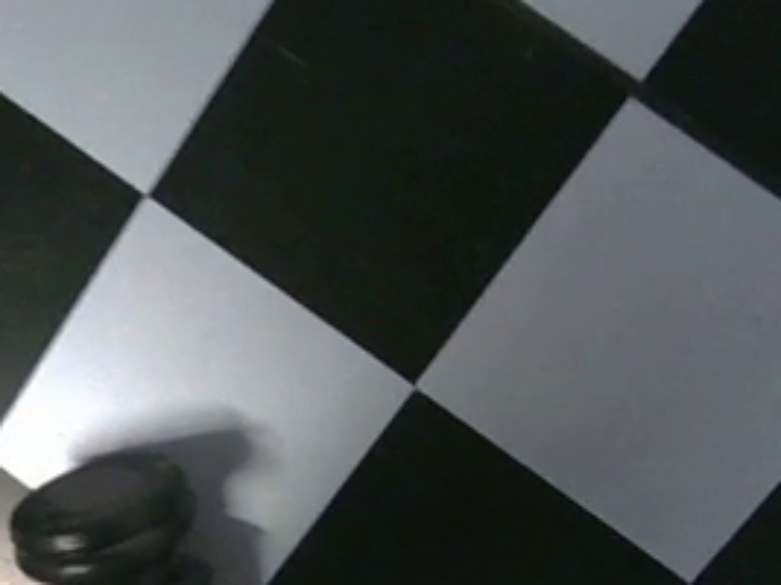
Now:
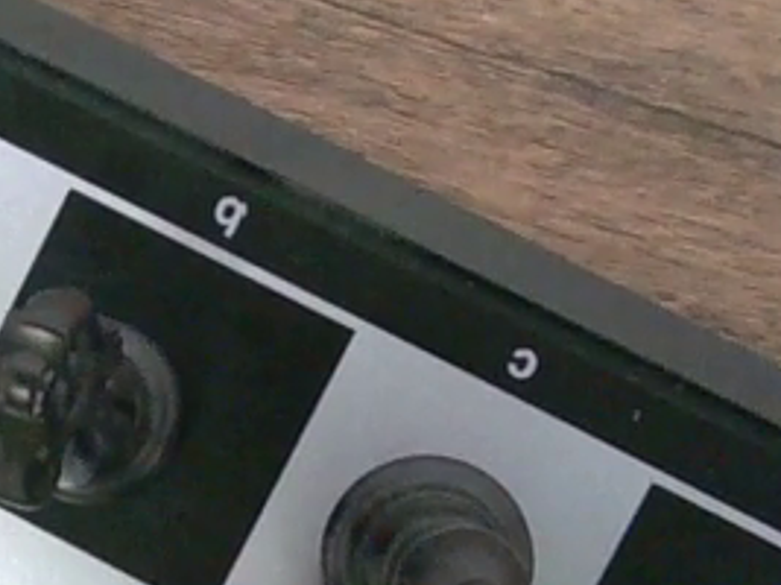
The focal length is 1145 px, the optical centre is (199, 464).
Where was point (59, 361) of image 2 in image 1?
moved
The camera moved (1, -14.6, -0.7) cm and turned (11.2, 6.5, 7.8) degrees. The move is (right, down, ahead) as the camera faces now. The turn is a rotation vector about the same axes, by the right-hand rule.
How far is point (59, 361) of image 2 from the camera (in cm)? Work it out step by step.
Match in image 1: it moved, so can't triangulate
Depth by eye ≈ 8.4 cm
